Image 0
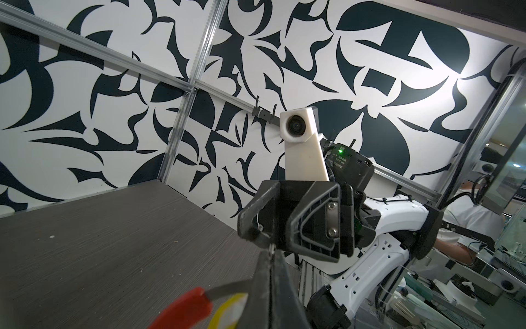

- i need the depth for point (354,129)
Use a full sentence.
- From the viewpoint of this photo, point (354,129) is 676 millimetres away.
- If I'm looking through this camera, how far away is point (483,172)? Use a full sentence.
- The distance from the camera to point (483,172) is 562 millimetres.
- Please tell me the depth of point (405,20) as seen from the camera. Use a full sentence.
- The picture puts point (405,20) at a depth of 616 millimetres.
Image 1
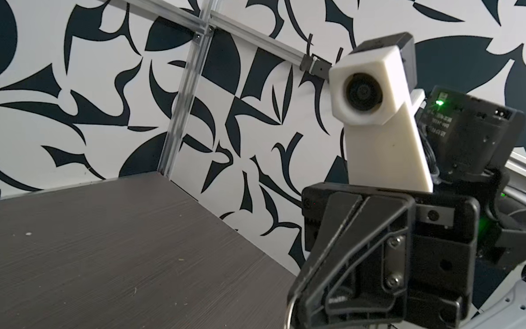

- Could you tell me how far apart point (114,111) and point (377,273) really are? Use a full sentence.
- Taking depth into account, point (114,111) and point (377,273) are 752 millimetres apart.
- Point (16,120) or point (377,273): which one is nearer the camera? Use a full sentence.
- Comparing point (16,120) with point (377,273), the nearer to the camera is point (377,273).
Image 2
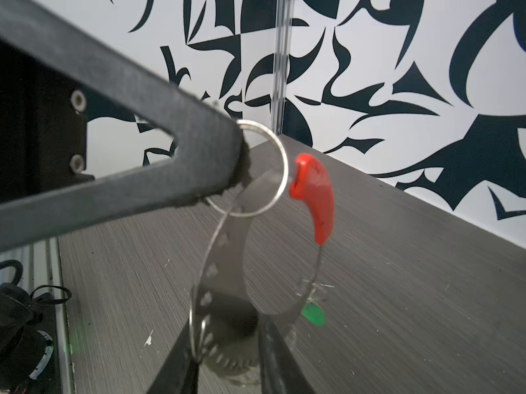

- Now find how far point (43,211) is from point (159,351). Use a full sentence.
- The Euclidean distance from point (159,351) to point (43,211) measures 338 millimetres.
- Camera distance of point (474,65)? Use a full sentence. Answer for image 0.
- The estimated depth of point (474,65) from the camera is 578 millimetres.
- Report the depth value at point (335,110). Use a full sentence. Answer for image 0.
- By my estimate, point (335,110) is 689 millimetres from the camera.
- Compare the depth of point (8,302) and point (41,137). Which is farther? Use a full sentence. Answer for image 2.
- Of point (8,302) and point (41,137), the camera is farther from point (8,302).
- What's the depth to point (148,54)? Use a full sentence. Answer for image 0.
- Looking through the camera, point (148,54) is about 603 millimetres away.
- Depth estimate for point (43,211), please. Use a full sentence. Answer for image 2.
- The estimated depth of point (43,211) from the camera is 44 millimetres.
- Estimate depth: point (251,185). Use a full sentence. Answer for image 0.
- The range from the camera to point (251,185) is 789 millimetres.
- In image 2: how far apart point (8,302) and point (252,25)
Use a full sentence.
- The distance of point (8,302) from point (252,25) is about 731 millimetres.
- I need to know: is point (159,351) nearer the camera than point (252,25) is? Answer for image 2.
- yes
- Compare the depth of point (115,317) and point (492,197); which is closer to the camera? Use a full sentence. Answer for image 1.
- For point (115,317) versus point (492,197), closer to the camera is point (492,197).
